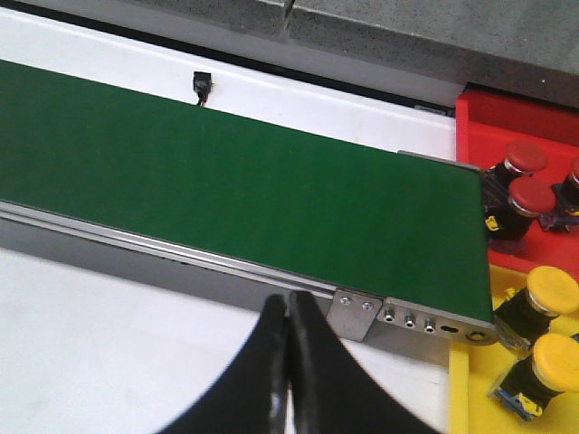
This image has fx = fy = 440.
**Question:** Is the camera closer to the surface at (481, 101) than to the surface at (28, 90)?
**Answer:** no

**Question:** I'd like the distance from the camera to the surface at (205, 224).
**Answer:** 12.9 inches

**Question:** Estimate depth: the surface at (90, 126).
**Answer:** 14.9 inches

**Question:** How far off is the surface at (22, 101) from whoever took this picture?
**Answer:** 15.4 inches

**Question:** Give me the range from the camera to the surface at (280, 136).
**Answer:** 15.6 inches

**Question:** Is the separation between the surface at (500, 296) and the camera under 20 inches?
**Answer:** yes

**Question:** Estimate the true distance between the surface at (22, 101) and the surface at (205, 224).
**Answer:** 8.2 inches

